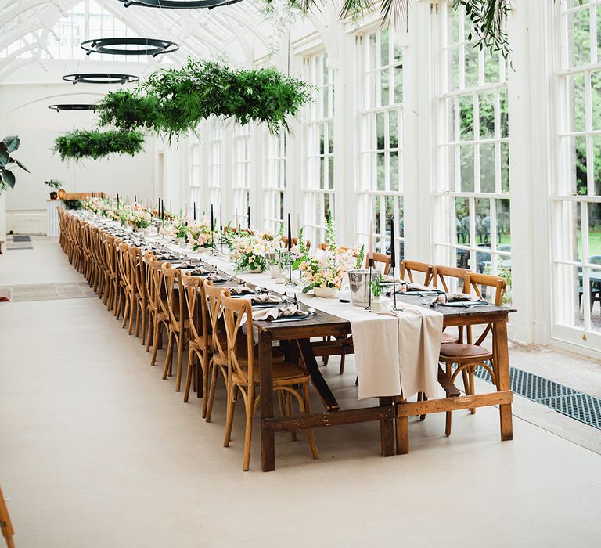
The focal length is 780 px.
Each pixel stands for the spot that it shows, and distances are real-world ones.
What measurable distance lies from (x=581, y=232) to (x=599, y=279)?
16.2 inches

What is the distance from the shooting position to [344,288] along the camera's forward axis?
17.5 ft

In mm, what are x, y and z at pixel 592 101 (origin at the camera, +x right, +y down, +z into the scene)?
(2236, -1324, 5949)

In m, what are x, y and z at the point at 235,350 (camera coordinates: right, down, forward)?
(-0.35, 0.41, 4.12)

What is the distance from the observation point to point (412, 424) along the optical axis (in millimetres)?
4551

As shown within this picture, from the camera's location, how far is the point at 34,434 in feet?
14.5

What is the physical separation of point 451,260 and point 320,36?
3.91 metres

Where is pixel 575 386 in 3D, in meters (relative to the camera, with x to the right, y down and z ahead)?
(1.86, 0.76, 5.23)

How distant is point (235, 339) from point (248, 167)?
445 inches

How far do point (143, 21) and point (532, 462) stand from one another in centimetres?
1720

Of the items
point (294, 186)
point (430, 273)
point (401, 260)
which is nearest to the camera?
point (430, 273)

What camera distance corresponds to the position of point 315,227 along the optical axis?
11.5 m

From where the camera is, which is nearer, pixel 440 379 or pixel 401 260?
pixel 440 379

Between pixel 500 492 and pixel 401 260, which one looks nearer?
pixel 500 492

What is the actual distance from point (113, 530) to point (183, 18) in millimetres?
13673

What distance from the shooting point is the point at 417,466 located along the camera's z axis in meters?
3.83

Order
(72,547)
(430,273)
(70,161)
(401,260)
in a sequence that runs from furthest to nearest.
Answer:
(70,161) → (401,260) → (430,273) → (72,547)

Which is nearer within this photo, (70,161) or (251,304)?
(251,304)

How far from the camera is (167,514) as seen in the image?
3.28 metres

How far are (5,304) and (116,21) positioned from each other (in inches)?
556

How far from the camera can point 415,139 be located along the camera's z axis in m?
8.17

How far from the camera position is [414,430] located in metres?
4.43

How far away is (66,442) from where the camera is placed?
4.27 metres
